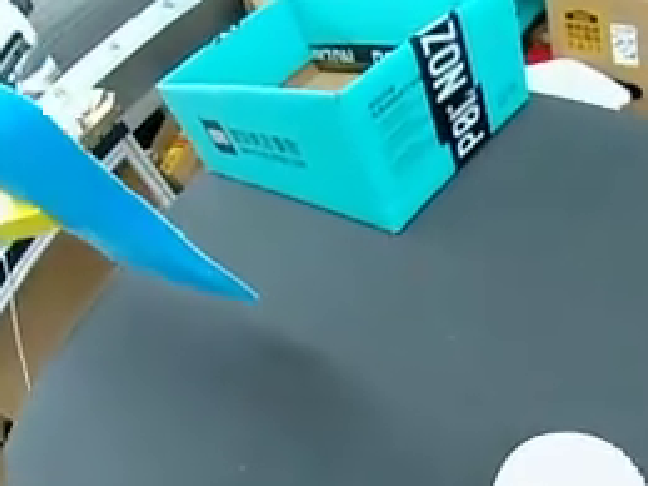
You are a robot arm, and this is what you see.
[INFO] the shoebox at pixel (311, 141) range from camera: 16.9 in
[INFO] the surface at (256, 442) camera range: 14.6 in
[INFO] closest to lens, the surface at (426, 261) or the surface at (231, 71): the surface at (426, 261)
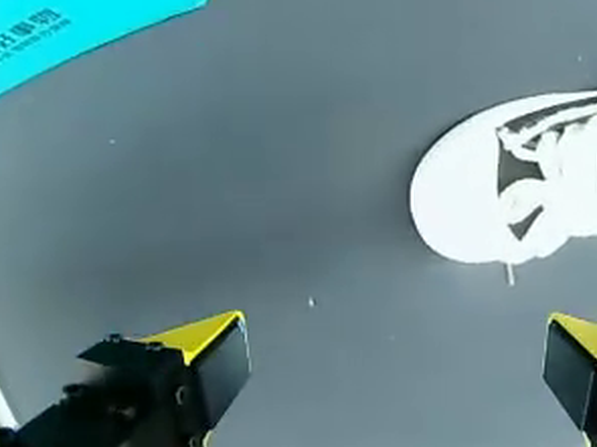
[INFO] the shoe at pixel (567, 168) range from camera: 7.7 in
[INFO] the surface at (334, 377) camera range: 12.3 in
